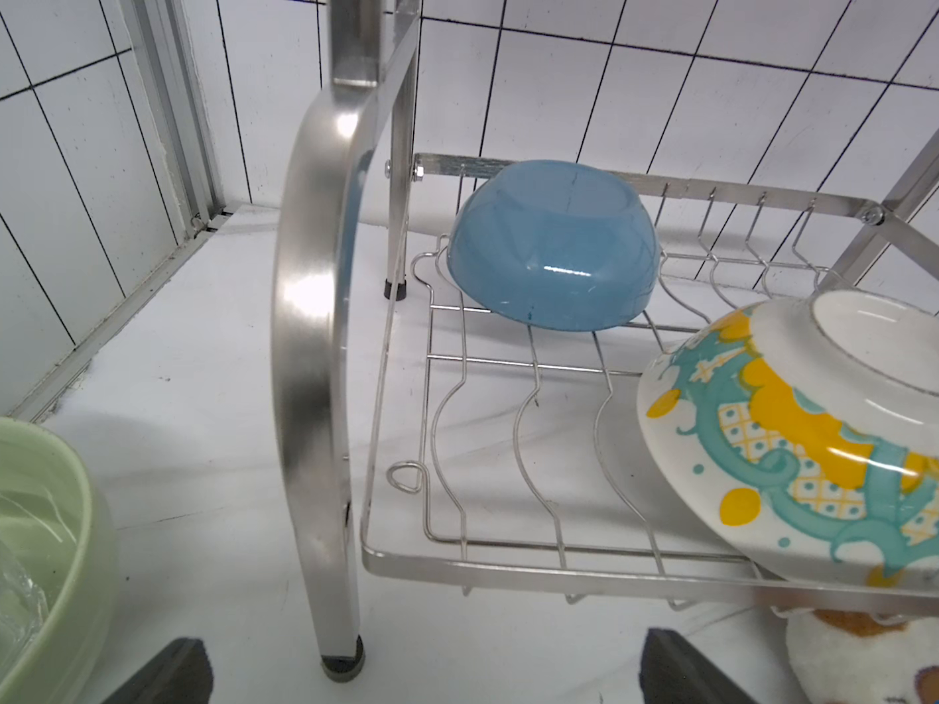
Operator: With the camera looking straight north, which compass direction, west or east, leads from the yellow decoration at pixel (740, 504) toward the small plush toy at pixel (912, 689)?
Robot: east
Operator: Which side of the small plush toy at pixel (912, 689) is the yellow decoration at pixel (740, 504) on, left or right?
Robot: left
Operator: If you scatter-plot the objects' pixel coordinates on matplotlib's default y-up axes without inverting them, which of the small plush toy at pixel (912, 689) or the yellow decoration at pixel (740, 504) is plotted higher?
Robot: the small plush toy
